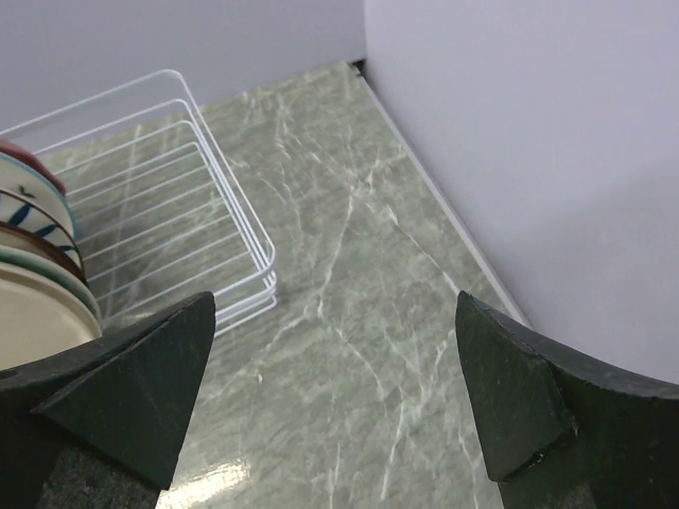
**Question:** Estimate depth: the spot at [489, 41]. Answer in millimetres.
**Answer:** 354

**Question:** What distance is there between the spot at [489, 41] and the spot at [198, 489] in millimetres?
**Answer:** 466

**Question:** At what distance from the camera does the spot at [213, 145] appear in millimetres?
**Answer:** 575

**Question:** What's the camera's distance to the spot at [71, 153] in millimetres?
**Answer:** 587

